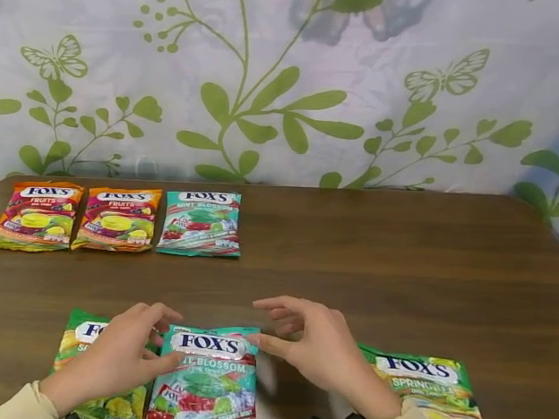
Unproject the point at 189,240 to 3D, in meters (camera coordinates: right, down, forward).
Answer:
(-0.144, 0.056, 0.669)

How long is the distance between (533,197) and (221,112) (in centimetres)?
62.1

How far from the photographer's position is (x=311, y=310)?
1.630ft

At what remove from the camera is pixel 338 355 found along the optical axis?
1.467 ft

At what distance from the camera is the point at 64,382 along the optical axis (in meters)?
0.365

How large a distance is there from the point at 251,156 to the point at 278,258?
21.9 centimetres

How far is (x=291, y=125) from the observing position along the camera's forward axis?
73.2 cm

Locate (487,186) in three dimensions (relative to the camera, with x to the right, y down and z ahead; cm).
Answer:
(38.0, -5.1, 90.9)

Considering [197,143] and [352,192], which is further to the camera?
[352,192]

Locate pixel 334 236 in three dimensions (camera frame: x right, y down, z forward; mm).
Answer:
(89, 50, 763)

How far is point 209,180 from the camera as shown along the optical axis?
852 mm

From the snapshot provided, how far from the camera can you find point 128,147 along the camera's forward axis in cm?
78.7

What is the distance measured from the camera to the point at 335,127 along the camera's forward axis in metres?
0.721

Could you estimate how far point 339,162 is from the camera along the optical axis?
31.31 inches

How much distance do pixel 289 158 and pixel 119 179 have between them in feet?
1.202

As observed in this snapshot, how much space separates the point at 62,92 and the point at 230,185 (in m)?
0.378

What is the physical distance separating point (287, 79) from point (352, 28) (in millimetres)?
118

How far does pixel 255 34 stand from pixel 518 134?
485 millimetres

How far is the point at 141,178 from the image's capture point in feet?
2.817
